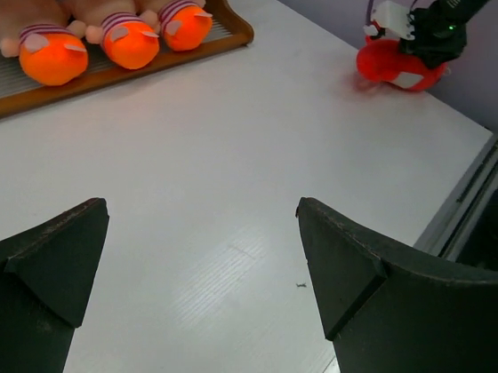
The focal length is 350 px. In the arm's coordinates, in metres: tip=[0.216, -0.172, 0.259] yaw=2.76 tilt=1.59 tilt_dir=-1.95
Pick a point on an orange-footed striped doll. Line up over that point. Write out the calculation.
Orange-footed striped doll: at (30, 30)
Going straight down, the gripper lands at: (172, 347)
Gap right in the image: about -0.224 m
Gap up in the image: about 0.359 m
Image right, in the arm's axes = (cos(yaw), sin(yaw)) = (cos(2.76), sin(2.76)) = (-0.928, 0.372)
Image up, in the arm's axes = (-sin(yaw), cos(yaw)) = (-0.372, -0.928)
Move = gap right * image right + gap up * image up = -0.224 * (-0.928, 0.372) + 0.359 * (-0.372, -0.928) = (0.074, -0.416) m
New position = tip + move = (0.216, -0.172) + (0.074, -0.416) = (0.290, -0.588) m
Distance to move = sqrt(0.074^2 + (-0.416)^2) = 0.423 m
Lined up to begin with (within 0.02 m)? 0.423 >= 0.02, so no
